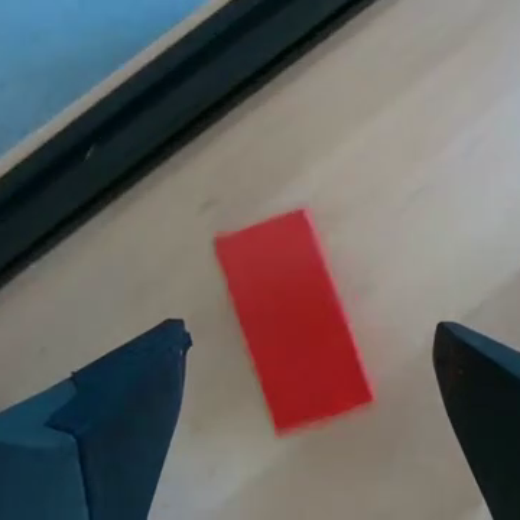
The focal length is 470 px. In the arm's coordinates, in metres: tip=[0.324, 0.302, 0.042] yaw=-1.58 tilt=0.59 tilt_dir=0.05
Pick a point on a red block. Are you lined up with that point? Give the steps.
Red block: pixel (280, 283)
Going straight down, the gripper lands at: (305, 352)
Gap right in the image ≈ -0.007 m
Gap up in the image ≈ 0.020 m
Image right, in the arm's axes = (cos(yaw), sin(yaw)) = (cos(-1.58), sin(-1.58)) = (-0.009, -1.000)
Image up, in the arm's axes = (-sin(yaw), cos(yaw)) = (1.000, -0.009)
Move = gap right * image right + gap up * image up = -0.007 * (-0.009, -1.000) + 0.020 * (1.000, -0.009) = (0.020, 0.007) m
Goal = tip + move = (0.324, 0.302) + (0.020, 0.007) = (0.344, 0.309) m
Distance to move = sqrt(0.020^2 + 0.007^2) = 0.021 m
Lined up (within 0.02 m)? 0.021 >= 0.02, so no
